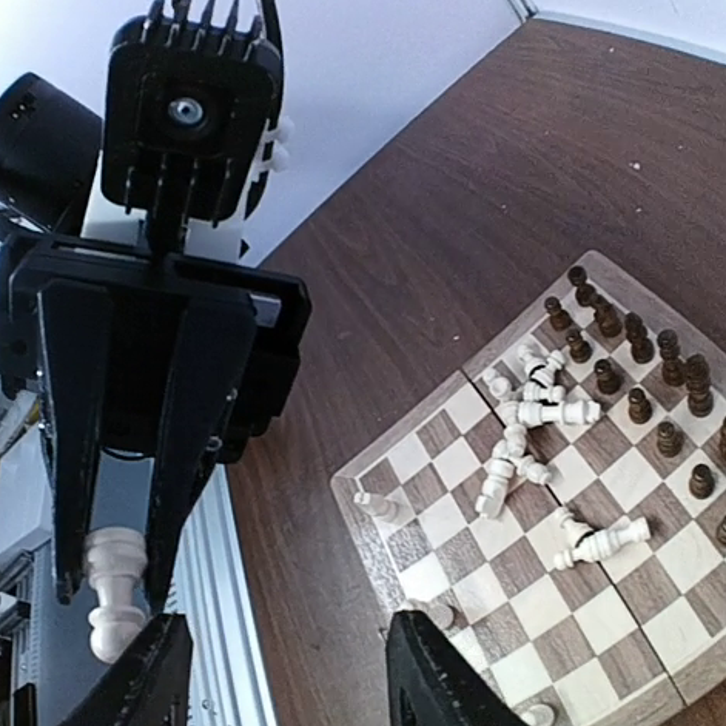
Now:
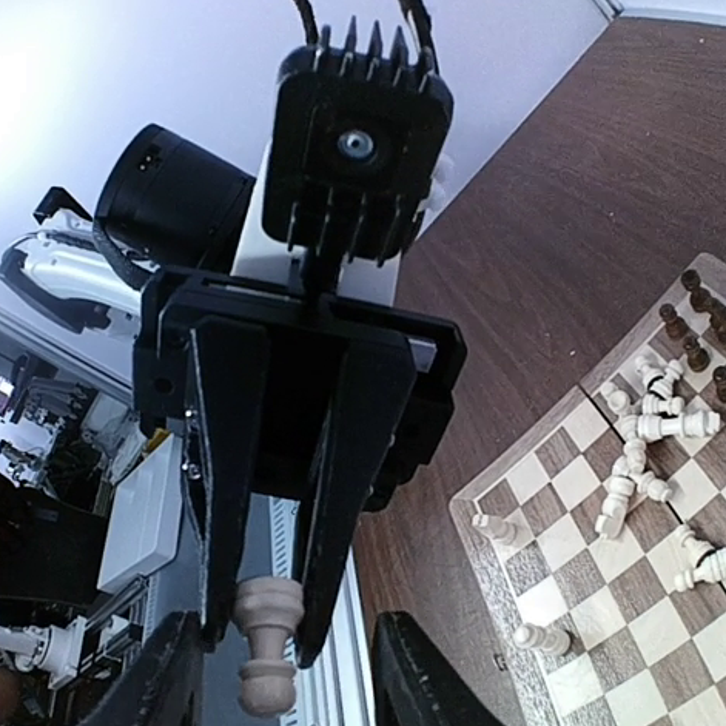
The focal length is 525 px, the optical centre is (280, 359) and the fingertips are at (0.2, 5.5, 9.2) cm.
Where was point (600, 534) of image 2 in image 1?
[480, 513]
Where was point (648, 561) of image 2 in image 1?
[527, 541]
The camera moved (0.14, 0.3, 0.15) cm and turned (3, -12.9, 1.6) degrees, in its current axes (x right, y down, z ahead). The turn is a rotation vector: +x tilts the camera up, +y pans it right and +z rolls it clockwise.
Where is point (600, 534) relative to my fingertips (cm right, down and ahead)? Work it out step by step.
Match in image 1: (480, 513)
Lens distortion: too large to triangulate
Estimated depth: about 26.6 cm
Right of the camera: about 19.5 cm
Down from the camera: about 10.6 cm
From the fingertips = (right, down, depth) - fingertips = (19.5, 10.6, 26.6) - (0.2, 5.5, 9.2) = (19.3, 5.1, 17.4) cm
Is that point where the fingertips would close? no
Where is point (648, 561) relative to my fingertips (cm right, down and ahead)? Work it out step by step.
Match in image 1: (527, 541)
Lens distortion: too large to triangulate
Estimated depth: about 23.8 cm
Right of the camera: about 21.5 cm
Down from the camera: about 11.8 cm
From the fingertips = (right, down, depth) - fingertips = (21.5, 11.8, 23.8) - (0.2, 5.5, 9.2) = (21.3, 6.3, 14.6) cm
Is that point where the fingertips would close? no
